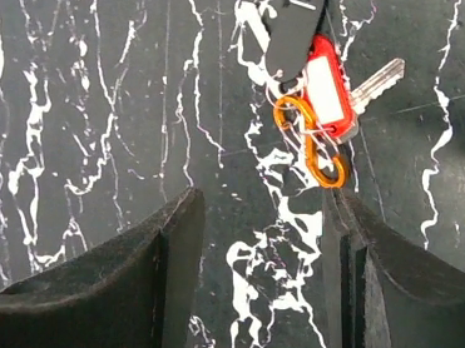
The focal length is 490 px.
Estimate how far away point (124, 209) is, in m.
0.325
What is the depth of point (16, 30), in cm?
33.9
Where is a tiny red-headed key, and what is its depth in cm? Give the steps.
Pixel: (326, 92)
Edge pixels: (312, 47), (339, 137)
Apparent size = sqrt((339 - 312)^2 + (137 - 47)^2) = 94 px
Actual size: about 4.3 cm
Distance = focal length * actual size / apparent size = 490 * 4.3 / 94 = 22.4 cm
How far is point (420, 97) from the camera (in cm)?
21.1
